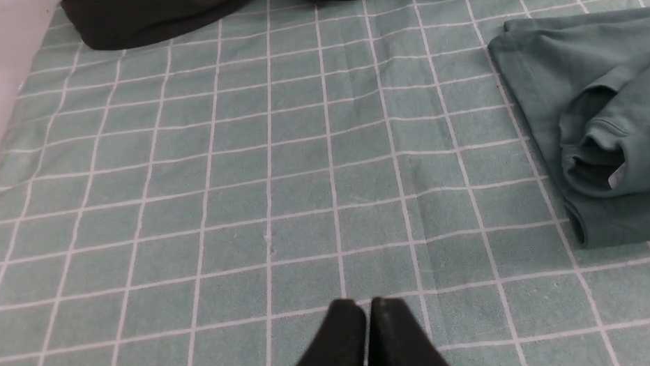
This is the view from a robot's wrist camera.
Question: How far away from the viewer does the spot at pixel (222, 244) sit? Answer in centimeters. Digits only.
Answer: 44.1

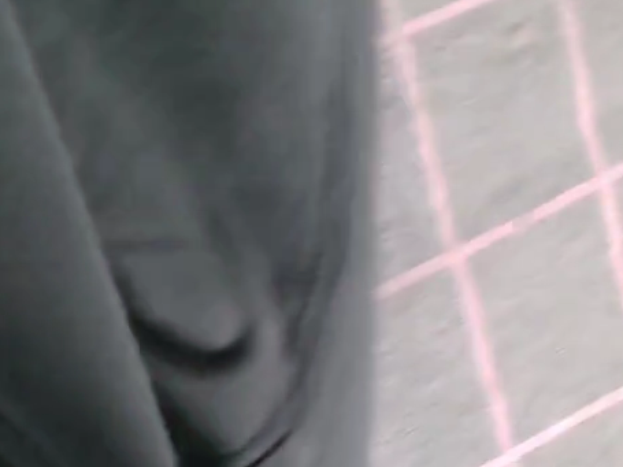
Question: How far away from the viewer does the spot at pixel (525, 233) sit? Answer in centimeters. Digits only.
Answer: 28.2

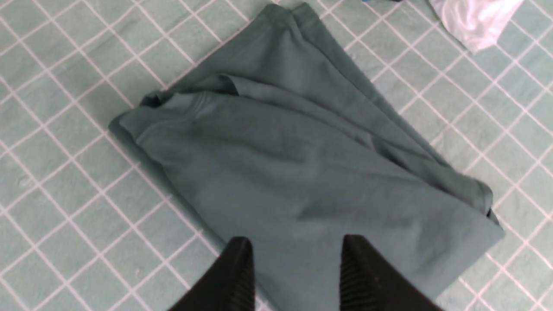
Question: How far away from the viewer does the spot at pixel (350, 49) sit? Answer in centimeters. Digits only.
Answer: 43.4

